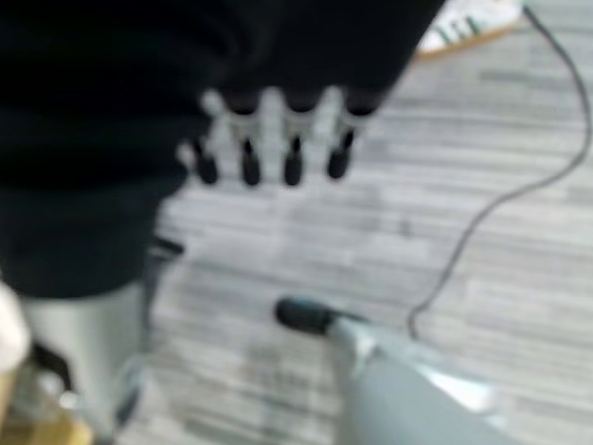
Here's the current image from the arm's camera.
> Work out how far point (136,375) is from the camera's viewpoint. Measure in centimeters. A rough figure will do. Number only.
23
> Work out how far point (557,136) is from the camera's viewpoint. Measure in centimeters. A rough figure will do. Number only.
62
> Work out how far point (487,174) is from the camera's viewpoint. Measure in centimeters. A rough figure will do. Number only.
62
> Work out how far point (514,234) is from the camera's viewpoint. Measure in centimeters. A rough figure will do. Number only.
58
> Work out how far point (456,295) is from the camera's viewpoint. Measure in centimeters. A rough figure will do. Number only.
57
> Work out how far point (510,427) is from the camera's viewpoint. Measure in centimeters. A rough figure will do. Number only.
50
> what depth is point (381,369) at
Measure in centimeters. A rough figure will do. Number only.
17
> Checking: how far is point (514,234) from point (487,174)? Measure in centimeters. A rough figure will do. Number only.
13
